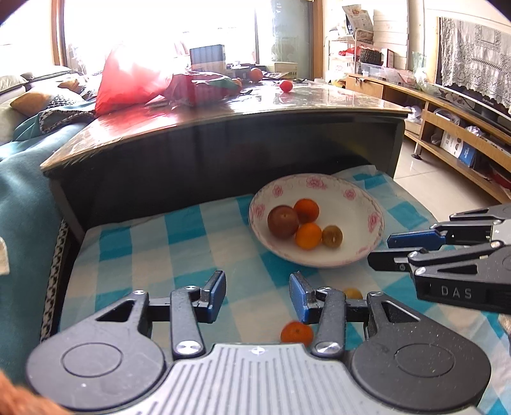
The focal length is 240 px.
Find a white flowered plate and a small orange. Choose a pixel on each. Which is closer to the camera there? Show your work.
White flowered plate: pixel (347, 206), depth: about 34.1 cm
Small orange: pixel (307, 238), depth: about 28.1 cm
Depths: 28.1 < 34.1
Closer: small orange
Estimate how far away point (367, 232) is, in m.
0.29
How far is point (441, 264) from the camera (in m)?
0.10
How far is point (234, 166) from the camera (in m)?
0.34
